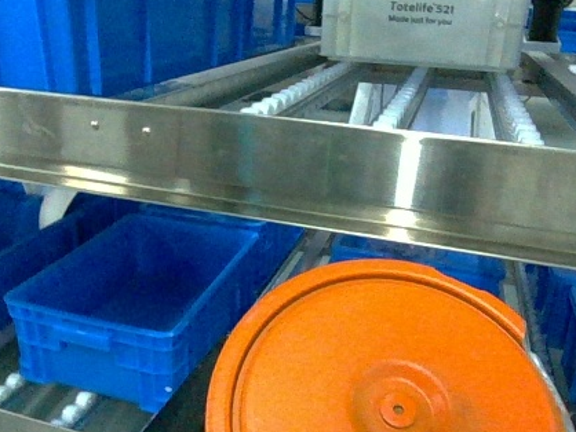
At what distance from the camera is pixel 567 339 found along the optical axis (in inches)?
41.16

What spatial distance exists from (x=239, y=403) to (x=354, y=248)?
1.059 meters

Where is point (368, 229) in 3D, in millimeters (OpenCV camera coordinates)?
(74, 12, 511)

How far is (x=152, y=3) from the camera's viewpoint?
653 millimetres

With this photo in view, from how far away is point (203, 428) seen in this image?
6.3cm

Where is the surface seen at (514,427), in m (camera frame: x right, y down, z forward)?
(0.028, 0.026, 0.066)

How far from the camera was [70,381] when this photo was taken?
970 mm

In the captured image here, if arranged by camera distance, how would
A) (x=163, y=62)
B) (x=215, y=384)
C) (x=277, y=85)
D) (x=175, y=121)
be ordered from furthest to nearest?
(x=277, y=85) → (x=163, y=62) → (x=175, y=121) → (x=215, y=384)

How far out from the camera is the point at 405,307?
0.071m

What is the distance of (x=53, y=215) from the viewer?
4.233 ft

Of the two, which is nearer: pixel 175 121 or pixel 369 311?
pixel 369 311

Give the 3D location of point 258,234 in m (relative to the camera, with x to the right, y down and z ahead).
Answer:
(-0.067, 0.042, 1.235)

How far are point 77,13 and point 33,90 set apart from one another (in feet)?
0.313

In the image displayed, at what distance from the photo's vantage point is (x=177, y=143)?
20.96 inches

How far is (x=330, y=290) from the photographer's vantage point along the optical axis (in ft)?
0.241

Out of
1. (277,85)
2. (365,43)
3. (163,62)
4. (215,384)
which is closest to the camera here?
(215,384)

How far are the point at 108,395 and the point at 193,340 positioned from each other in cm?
19.2

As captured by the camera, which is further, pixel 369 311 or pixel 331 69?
pixel 331 69

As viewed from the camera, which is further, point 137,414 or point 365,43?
point 365,43

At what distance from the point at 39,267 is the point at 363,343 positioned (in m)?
1.266

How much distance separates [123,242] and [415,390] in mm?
1271

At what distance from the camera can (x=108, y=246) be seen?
1.217 metres

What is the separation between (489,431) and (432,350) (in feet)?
0.050
